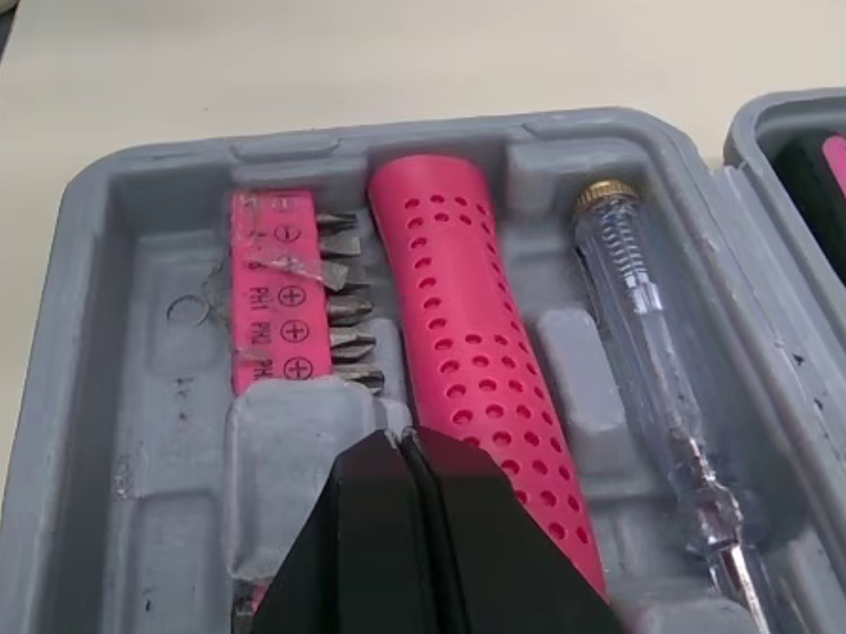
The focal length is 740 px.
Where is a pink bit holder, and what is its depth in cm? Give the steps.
Location: (477, 379)
Opposite edges: (414, 402), (536, 365)
Size in the image = sqrt((536 - 414)^2 + (402 - 365)^2) = 127 px
Physical size ≈ 2.0 cm
Depth = focal length * physical size / size in the image = 740 * 2.0 / 127 = 11.7 cm
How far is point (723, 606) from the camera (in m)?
0.095
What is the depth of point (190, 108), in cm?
18.8
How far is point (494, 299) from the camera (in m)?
0.122
